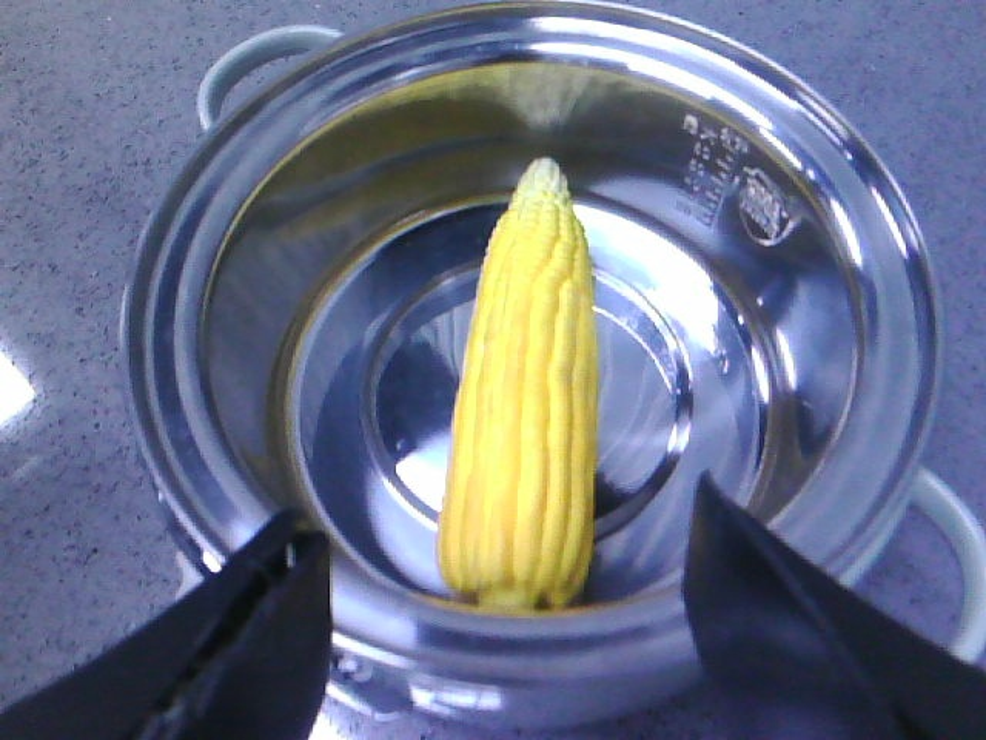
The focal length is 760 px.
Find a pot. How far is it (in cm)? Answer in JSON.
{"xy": [299, 296], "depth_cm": 28.9}
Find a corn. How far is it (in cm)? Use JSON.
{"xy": [515, 523], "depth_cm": 21.8}
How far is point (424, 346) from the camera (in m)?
0.318
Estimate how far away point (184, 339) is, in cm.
22.5
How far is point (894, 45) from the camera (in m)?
0.449
